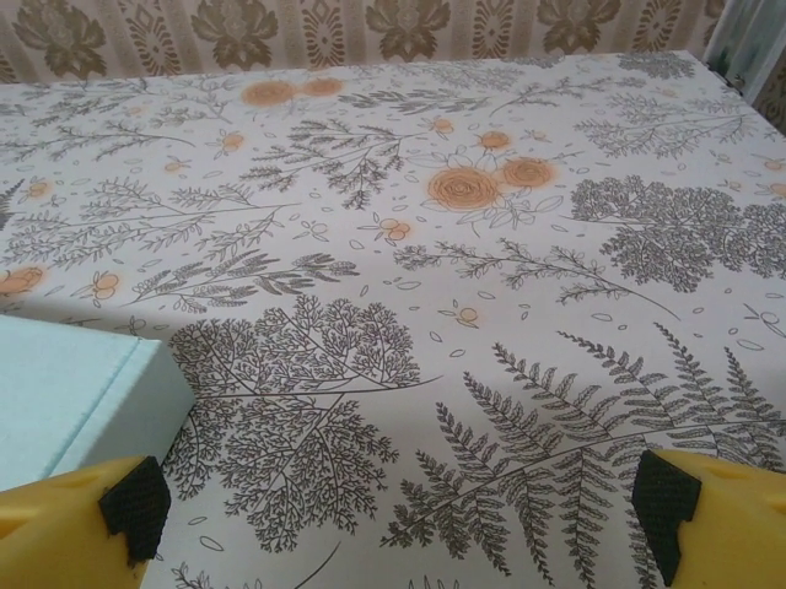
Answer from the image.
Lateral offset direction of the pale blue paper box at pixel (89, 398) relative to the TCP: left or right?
left
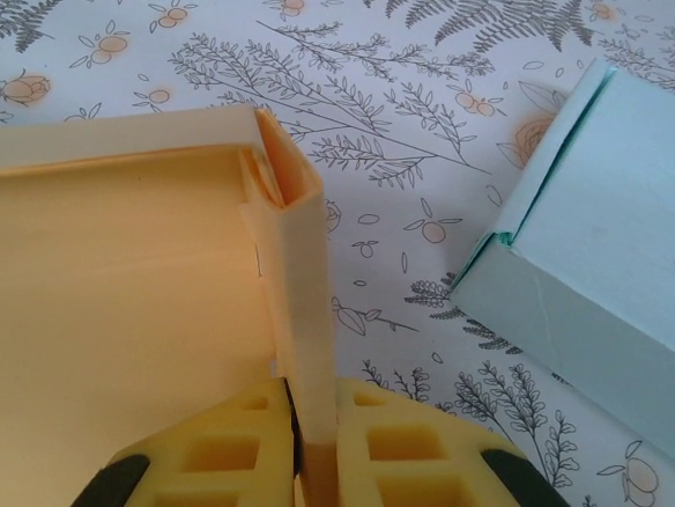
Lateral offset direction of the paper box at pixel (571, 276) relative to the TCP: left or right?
right
